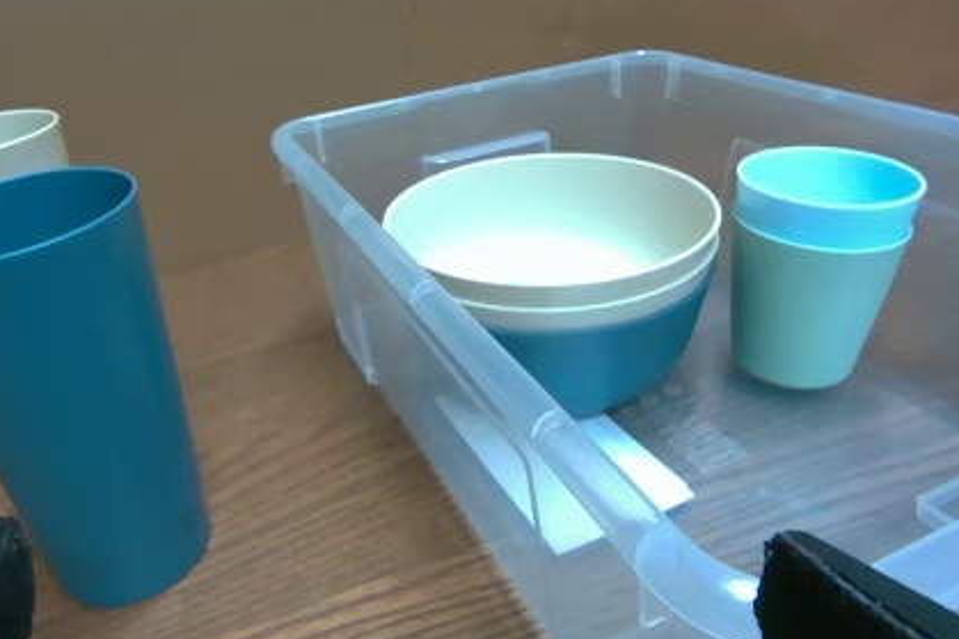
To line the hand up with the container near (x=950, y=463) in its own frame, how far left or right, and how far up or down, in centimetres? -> right by 24.5 cm, down by 14.0 cm
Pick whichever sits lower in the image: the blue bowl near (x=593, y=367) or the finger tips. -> the finger tips
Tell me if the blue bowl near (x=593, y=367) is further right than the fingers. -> yes
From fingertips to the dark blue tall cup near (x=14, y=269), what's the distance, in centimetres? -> 18.4 cm
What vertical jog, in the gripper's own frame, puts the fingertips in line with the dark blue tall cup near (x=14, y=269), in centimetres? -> down by 2.2 cm
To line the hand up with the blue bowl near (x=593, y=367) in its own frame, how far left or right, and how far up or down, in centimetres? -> right by 8.8 cm, down by 10.8 cm
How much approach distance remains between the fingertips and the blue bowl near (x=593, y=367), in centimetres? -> 22.0 cm
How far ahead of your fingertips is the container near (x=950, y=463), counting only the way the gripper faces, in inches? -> 7.5 in
